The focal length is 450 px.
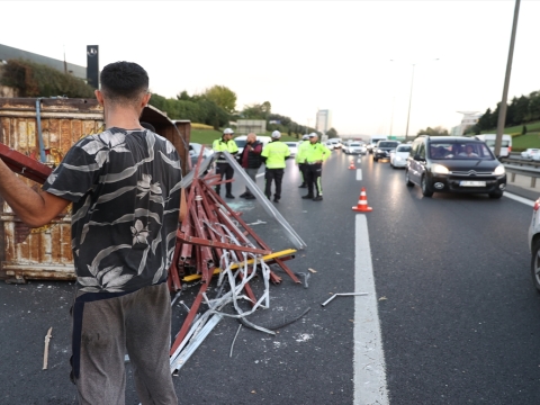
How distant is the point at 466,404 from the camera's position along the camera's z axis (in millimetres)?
3001

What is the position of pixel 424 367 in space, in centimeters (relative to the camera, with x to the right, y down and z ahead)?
(114, 122, 345)

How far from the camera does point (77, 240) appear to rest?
1838 mm

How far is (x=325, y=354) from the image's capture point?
3589 mm

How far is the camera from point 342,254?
657 centimetres

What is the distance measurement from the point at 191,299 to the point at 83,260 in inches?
112

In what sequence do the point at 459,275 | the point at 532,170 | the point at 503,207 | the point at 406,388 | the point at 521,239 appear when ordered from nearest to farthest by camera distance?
the point at 406,388 → the point at 459,275 → the point at 521,239 → the point at 503,207 → the point at 532,170

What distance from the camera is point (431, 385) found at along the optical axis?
3.21 m

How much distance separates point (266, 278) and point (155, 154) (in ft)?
10.4

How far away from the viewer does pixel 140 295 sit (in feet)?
6.53

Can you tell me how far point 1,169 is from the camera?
1.53 m

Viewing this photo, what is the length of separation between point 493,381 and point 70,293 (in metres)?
3.87

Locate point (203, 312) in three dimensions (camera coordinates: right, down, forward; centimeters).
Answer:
(-65, 105, 431)

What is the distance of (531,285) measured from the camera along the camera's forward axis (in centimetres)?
539

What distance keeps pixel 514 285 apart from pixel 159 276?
4.74 metres

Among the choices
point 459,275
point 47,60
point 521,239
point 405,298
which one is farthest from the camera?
point 47,60

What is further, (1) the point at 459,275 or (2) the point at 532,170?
(2) the point at 532,170

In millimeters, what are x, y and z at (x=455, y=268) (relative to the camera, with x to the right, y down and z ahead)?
(2363, 845, 6007)

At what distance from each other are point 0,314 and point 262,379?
2.60 meters

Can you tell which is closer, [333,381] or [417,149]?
[333,381]

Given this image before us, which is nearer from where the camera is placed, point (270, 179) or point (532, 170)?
point (270, 179)

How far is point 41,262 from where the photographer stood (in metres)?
4.77

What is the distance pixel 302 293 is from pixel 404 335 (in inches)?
49.9
